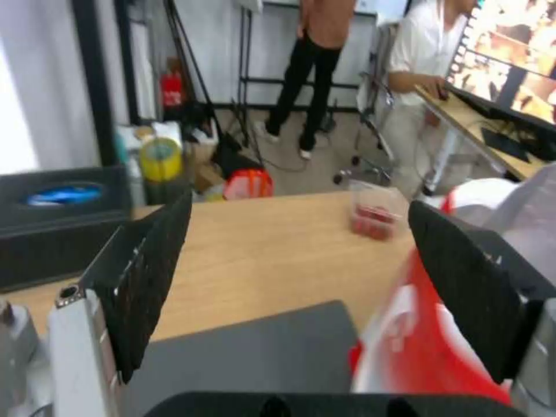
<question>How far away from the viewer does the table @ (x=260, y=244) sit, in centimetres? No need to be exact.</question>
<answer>61 centimetres</answer>
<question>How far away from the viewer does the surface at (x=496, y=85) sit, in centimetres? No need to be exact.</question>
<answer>118 centimetres</answer>
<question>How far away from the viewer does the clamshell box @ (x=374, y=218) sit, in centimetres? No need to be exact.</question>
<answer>67 centimetres</answer>
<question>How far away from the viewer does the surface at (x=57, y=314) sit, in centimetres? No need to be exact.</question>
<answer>7 centimetres</answer>
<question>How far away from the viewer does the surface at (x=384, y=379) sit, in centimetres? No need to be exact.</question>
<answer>31 centimetres</answer>
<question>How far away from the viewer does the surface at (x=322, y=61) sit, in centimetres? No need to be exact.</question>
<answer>218 centimetres</answer>
